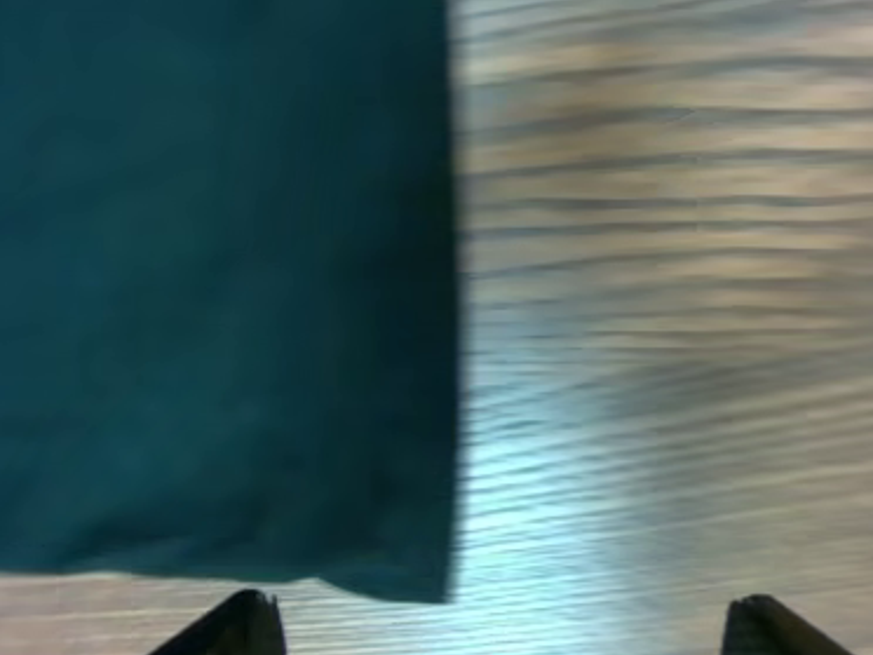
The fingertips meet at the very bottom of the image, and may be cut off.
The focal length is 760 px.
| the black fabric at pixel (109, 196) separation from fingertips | 0.13 m. |
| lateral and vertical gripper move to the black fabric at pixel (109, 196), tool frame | Left: 0.08 m, up: 0.03 m. |
